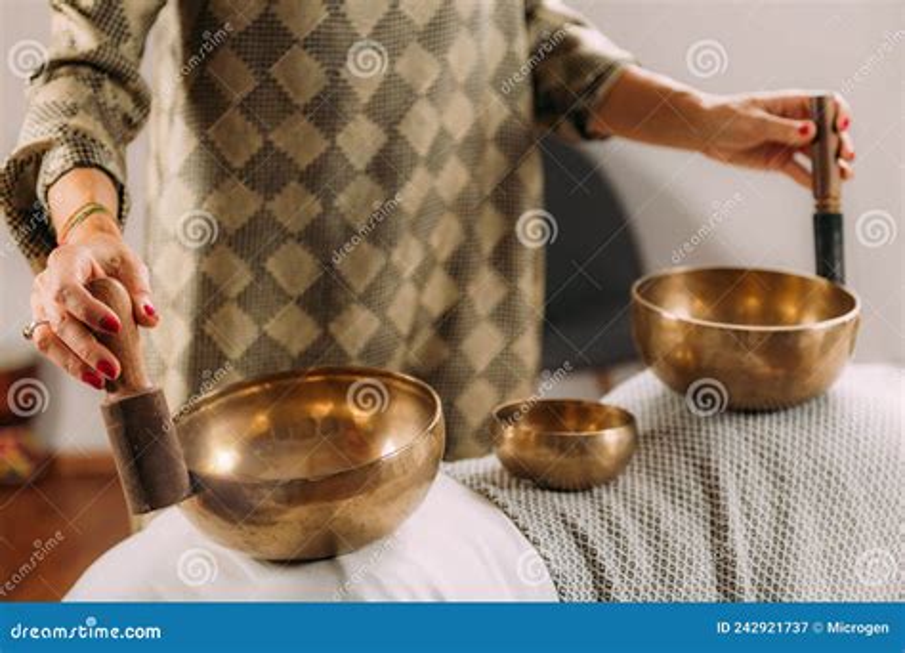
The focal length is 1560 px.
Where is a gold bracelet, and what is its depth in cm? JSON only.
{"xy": [83, 218], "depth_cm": 139.1}
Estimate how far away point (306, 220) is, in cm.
178.0
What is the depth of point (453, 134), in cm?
188.3
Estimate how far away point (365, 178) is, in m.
1.795
